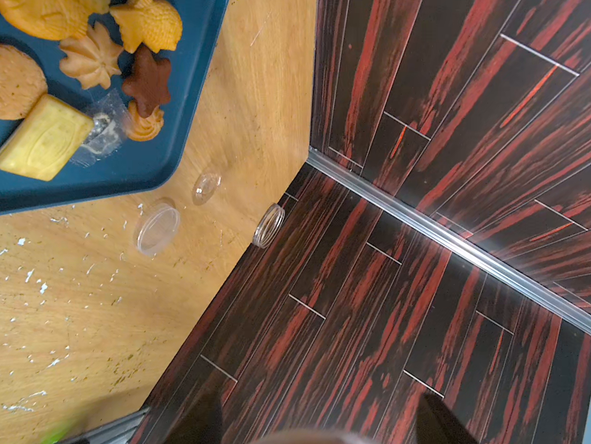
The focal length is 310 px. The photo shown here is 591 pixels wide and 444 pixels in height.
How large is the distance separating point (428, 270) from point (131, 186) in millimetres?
738

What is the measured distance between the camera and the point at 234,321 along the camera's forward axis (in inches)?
30.67

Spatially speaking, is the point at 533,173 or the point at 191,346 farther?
the point at 191,346

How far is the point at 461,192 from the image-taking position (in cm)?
69.7

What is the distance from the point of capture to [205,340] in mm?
766

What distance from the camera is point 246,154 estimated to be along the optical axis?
1.776 feet

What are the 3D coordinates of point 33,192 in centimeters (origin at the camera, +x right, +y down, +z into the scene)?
(-19.6, -2.0, 24.7)

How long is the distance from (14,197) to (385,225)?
77.8 centimetres

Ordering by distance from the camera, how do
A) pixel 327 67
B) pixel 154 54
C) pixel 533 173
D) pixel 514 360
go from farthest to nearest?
pixel 514 360, pixel 327 67, pixel 533 173, pixel 154 54

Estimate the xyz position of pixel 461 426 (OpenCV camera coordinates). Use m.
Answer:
(0.043, 0.049, 0.075)

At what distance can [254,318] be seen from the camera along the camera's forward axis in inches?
30.72

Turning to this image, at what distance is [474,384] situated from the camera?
0.72 metres

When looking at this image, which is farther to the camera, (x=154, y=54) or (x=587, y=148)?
(x=587, y=148)

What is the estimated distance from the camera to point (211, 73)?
364 millimetres

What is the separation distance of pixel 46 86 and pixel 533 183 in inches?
27.51

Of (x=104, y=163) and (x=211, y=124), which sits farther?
(x=211, y=124)

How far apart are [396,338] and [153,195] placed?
2.124 feet

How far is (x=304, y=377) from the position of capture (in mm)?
733

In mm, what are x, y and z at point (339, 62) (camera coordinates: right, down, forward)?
(89, -289, 607)

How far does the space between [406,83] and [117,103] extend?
474 mm

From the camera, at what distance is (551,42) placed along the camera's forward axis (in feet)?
1.23

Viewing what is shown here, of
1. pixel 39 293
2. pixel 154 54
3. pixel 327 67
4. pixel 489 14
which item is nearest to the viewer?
pixel 154 54

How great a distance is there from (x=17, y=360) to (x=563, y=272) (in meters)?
1.00
